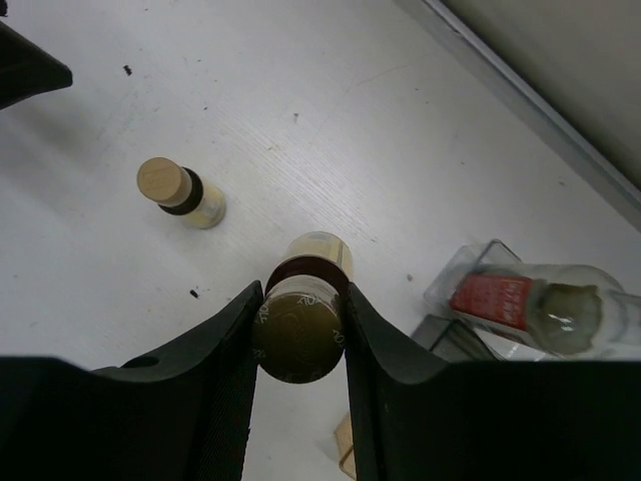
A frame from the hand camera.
I'd like the distance from the camera to the cap located at (300, 329). [cm] Reply in plain English.
=> The distance between the lens and the cap located at (300, 329) is 11.4 centimeters.
I'd like the distance from the camera to the red-labelled bottle located at (521, 305). [cm] Reply in plain English.
=> The distance between the lens and the red-labelled bottle located at (521, 305) is 26.9 centimeters.
I'd like the distance from the camera to point (88, 133). [cm] Reply in plain English.
=> The distance between the lens and point (88, 133) is 38.6 centimeters.
I'd like the distance from the camera to point (129, 244). [cm] Reply in plain English.
=> The distance between the lens and point (129, 244) is 38.8 centimeters.
I'd like the distance from the camera to point (228, 363). [cm] Reply in plain English.
=> The distance between the lens and point (228, 363) is 9.2 centimeters.
I'd like the distance from the camera to point (419, 267). [cm] Reply in plain English.
=> The distance between the lens and point (419, 267) is 41.8 centimeters.
Do you think point (114, 105) or point (362, 374) is closer to the camera? Reply in plain English.
=> Between point (114, 105) and point (362, 374), the lens is nearest to point (362, 374).
